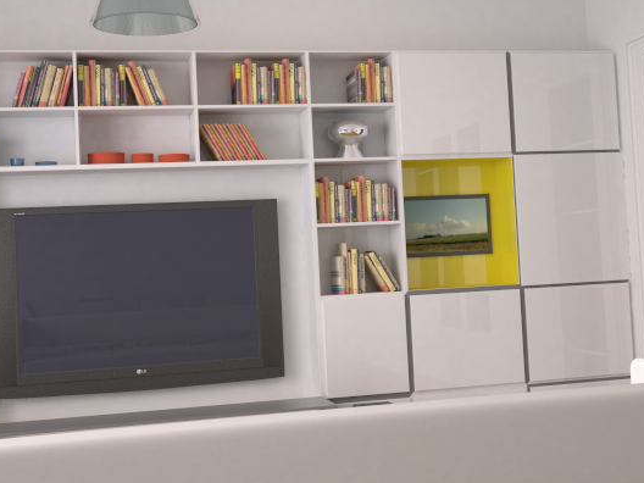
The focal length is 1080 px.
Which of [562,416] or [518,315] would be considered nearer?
[562,416]

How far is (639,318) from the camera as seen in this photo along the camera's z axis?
22.0ft

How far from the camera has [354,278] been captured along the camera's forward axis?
6.49m

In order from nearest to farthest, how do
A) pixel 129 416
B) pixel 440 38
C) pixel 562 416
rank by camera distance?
1. pixel 562 416
2. pixel 129 416
3. pixel 440 38

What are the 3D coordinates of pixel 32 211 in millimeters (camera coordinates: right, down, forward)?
(-1650, -173, 6264)

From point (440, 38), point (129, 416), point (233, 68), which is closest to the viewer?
point (129, 416)

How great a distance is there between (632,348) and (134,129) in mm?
3369

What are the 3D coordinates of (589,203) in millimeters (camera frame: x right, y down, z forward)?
(1692, -242, 6752)

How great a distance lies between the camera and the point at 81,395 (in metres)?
6.37

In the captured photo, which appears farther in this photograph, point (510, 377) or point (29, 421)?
point (510, 377)

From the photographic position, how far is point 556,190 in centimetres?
671

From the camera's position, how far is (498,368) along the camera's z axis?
259 inches

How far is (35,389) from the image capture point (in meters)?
6.26

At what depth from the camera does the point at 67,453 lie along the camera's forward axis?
2.36m

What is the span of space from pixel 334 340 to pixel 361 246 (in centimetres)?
68

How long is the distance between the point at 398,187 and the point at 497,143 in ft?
2.25

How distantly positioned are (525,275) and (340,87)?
1639 mm

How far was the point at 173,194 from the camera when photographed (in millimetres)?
6516

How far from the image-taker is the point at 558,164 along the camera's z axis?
22.0 feet

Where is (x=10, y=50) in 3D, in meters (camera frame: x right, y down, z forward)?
(-1.73, -1.06, 6.07)

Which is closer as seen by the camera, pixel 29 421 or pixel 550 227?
pixel 29 421

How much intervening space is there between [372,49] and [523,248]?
159 cm

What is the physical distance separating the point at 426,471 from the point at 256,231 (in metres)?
4.10
